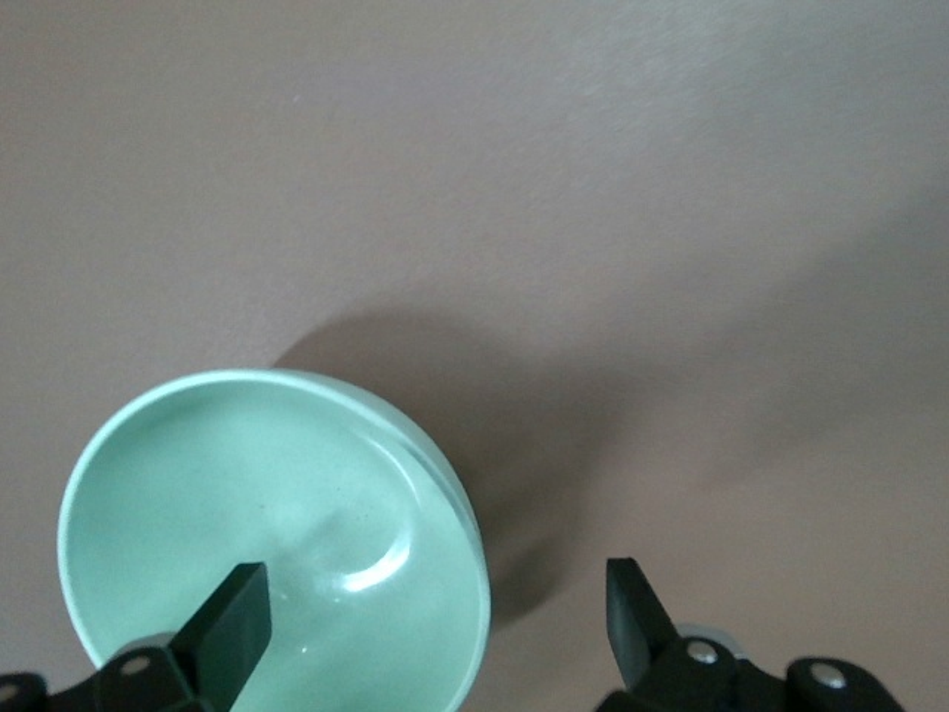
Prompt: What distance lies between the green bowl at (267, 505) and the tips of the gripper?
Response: 0.074 m, roughly.

